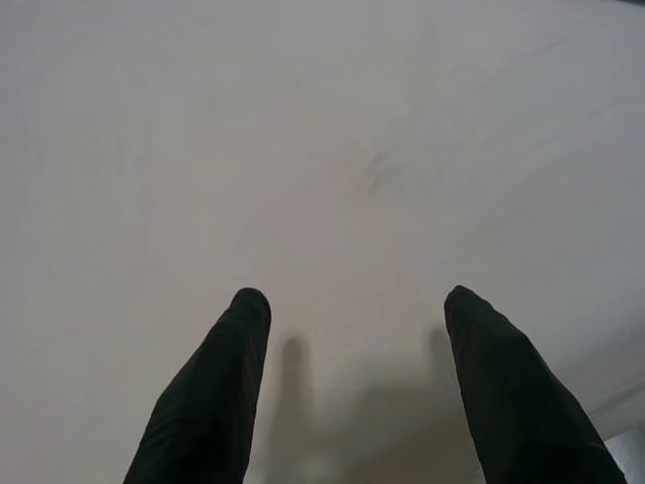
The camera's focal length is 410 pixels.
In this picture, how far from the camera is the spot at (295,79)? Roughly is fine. about 23 cm
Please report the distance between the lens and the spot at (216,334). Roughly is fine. about 8 cm
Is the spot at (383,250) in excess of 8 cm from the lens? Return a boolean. true
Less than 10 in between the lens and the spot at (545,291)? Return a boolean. true
